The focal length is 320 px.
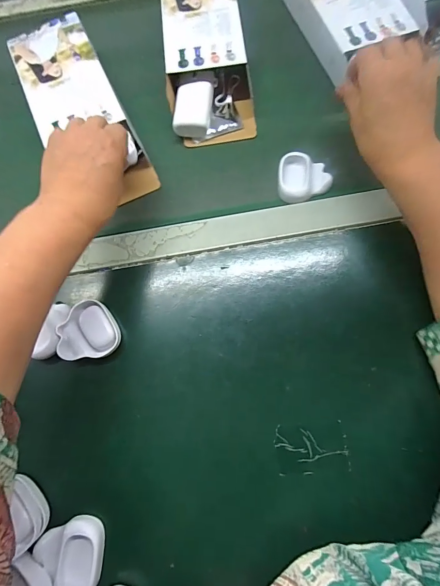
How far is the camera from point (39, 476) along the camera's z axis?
317mm

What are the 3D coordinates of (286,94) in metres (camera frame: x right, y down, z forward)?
(0.089, -0.266, 0.430)

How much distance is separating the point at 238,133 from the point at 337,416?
0.35 meters

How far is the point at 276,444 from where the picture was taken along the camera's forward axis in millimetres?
313

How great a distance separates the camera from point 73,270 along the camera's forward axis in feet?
1.21

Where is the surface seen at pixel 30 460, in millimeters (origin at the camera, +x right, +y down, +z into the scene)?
(-188, 167, 320)

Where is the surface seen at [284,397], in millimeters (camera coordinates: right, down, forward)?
(65, 105, 323)

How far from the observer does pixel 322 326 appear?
341mm

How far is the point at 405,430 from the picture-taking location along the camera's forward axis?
30.6cm

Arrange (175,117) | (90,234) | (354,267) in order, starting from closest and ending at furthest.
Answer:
(90,234)
(354,267)
(175,117)

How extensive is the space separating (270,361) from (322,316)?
0.07 m

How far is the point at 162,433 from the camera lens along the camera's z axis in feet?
1.07

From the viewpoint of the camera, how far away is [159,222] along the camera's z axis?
0.39 metres

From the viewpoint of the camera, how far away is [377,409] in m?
0.31

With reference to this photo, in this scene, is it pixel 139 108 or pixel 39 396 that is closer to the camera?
pixel 39 396

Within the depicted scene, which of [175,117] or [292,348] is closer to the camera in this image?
[292,348]

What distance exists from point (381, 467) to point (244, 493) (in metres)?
0.13

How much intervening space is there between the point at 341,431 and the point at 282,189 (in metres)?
0.27

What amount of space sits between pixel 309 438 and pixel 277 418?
0.112ft

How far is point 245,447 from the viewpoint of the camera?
31.4cm

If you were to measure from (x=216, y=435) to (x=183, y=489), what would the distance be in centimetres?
5.8

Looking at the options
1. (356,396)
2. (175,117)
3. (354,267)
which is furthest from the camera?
(175,117)
